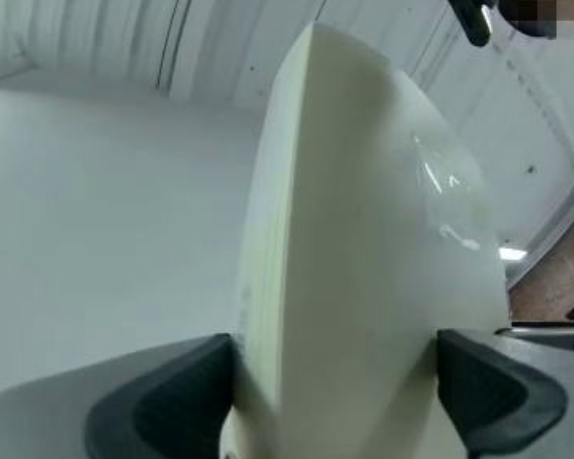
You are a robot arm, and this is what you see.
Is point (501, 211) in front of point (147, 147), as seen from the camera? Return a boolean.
false

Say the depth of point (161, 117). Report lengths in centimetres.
99.8

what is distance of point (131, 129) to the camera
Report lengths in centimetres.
84.5

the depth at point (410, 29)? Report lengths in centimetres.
118.8

